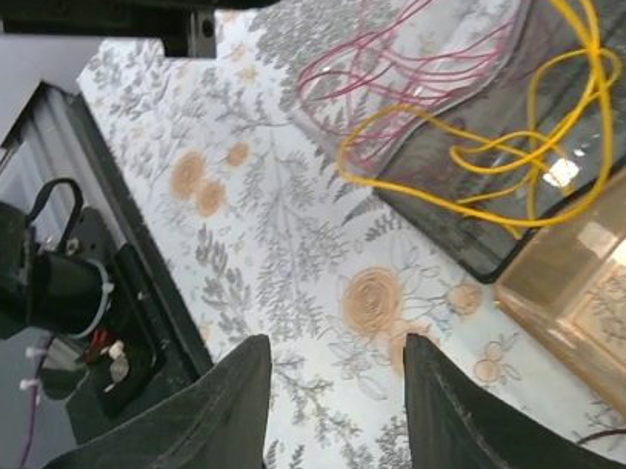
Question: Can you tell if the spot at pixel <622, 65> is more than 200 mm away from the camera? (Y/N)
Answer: Y.

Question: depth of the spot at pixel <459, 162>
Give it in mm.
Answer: 324 mm.

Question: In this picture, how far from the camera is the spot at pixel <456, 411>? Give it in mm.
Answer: 92 mm.

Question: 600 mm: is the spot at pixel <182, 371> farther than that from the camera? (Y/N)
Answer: N.

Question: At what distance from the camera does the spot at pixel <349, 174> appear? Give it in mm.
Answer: 376 mm.

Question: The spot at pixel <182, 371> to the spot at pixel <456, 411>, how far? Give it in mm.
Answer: 361 mm.

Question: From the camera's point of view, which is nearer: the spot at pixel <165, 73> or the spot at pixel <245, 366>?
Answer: The spot at pixel <245, 366>.

